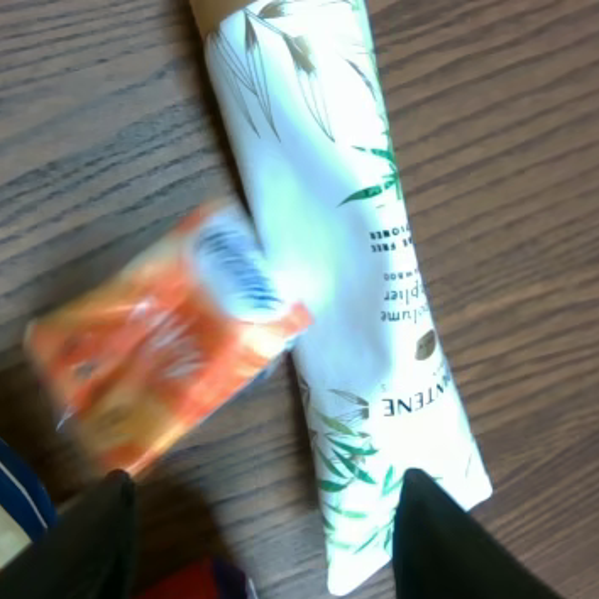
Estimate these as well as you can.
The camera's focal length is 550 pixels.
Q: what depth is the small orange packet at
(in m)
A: roughly 0.161 metres
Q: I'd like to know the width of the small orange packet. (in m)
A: roughly 0.049 metres
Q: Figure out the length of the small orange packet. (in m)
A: roughly 0.073 metres
